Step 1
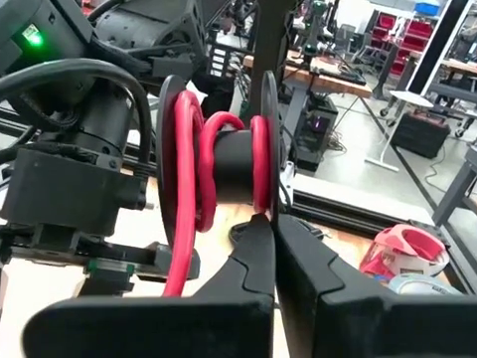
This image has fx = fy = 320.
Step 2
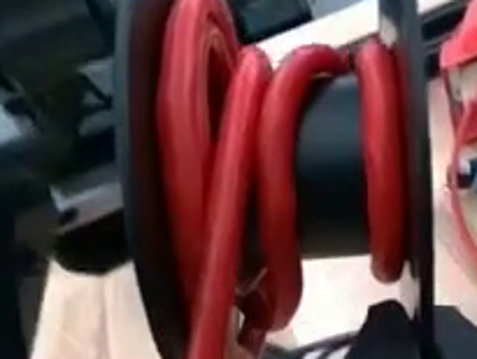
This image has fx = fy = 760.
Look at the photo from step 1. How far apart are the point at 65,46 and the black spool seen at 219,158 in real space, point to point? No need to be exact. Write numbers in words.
Thirteen centimetres
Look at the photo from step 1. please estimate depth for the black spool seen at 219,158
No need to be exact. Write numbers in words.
Eleven centimetres
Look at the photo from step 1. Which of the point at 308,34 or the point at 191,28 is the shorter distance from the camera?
The point at 191,28
